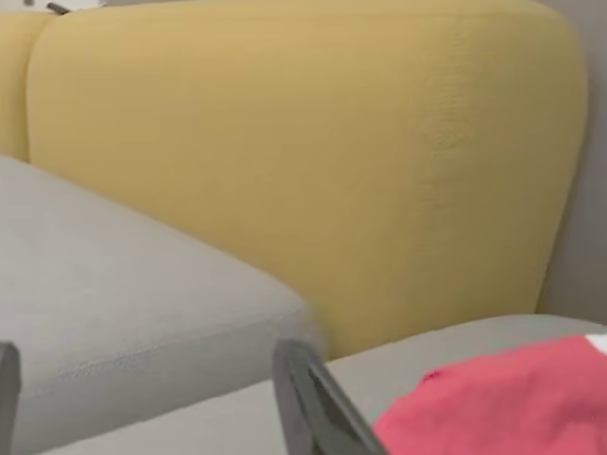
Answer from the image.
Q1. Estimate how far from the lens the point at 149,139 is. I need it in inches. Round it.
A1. Estimated at 43 inches.

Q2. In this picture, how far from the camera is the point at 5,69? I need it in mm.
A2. It's 1505 millimeters away.

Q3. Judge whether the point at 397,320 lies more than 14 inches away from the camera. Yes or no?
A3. yes

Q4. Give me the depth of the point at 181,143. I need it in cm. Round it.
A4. 103 centimeters, roughly.

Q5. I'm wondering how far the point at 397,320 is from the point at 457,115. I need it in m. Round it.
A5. About 0.23 meters.

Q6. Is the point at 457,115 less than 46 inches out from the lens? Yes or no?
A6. yes

